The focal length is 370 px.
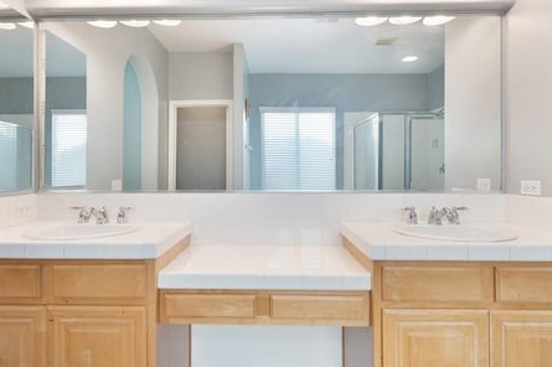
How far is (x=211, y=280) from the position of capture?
1.42 m

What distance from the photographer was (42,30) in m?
1.94

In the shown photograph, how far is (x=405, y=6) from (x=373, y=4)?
0.17 m

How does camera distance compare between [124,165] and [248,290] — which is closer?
[248,290]

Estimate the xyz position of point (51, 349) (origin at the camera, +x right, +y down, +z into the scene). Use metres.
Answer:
(-0.85, 0.62, 1.37)

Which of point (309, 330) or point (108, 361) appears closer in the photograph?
point (108, 361)

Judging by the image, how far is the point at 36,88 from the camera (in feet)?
6.36

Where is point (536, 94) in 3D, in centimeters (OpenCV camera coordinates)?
(122, -42, 175)

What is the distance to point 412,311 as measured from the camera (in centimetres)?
139

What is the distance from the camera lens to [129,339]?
1.37 m

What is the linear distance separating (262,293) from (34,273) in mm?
871

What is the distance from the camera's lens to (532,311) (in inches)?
54.6

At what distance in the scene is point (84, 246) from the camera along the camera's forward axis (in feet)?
4.43

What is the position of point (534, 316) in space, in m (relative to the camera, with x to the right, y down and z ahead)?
(0.94, 0.49, 1.39)

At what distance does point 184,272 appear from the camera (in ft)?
4.69

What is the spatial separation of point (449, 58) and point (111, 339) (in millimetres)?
2079

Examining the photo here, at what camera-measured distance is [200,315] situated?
1.42m

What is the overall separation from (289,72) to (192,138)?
0.63 m

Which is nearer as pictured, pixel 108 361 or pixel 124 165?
pixel 108 361

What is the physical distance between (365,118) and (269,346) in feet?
4.46

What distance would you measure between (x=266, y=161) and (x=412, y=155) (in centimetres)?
79
